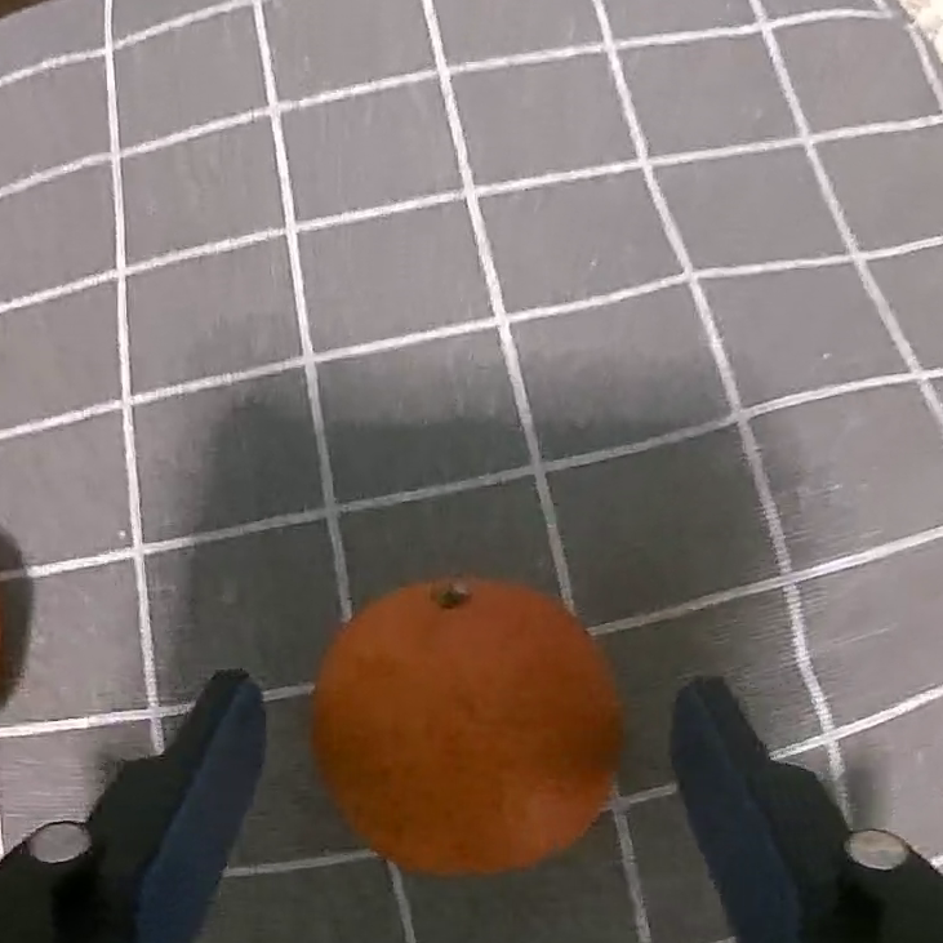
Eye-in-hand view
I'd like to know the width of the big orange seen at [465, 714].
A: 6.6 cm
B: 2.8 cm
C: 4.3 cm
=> C
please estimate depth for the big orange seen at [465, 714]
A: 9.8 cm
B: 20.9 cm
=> A
